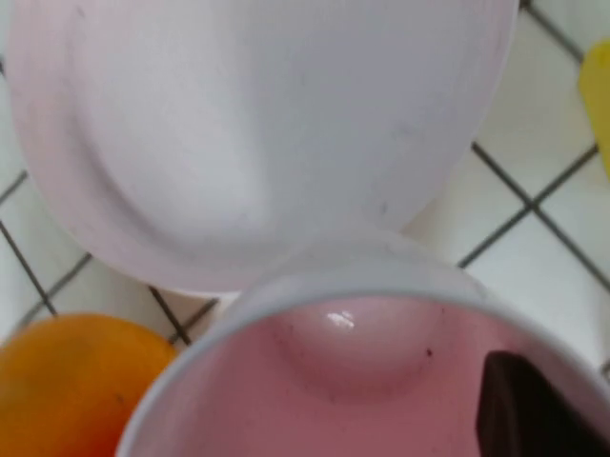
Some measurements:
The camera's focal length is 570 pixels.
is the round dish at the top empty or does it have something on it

It looks empty.

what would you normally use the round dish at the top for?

Holding or serving food

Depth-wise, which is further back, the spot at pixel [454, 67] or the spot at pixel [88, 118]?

That would be the spot at pixel [88, 118].

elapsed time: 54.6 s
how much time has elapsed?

54.6 s have elapsed.

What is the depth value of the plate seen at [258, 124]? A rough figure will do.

It's roughly 236 millimetres from the lens.

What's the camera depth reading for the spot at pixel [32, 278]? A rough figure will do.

272 millimetres or so.

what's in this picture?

A close-up of a pink cup or bowl in front of a pale pink plate-like dish, with a rounded orange object and a bit of something yellow on a white surface with dark grid lines.

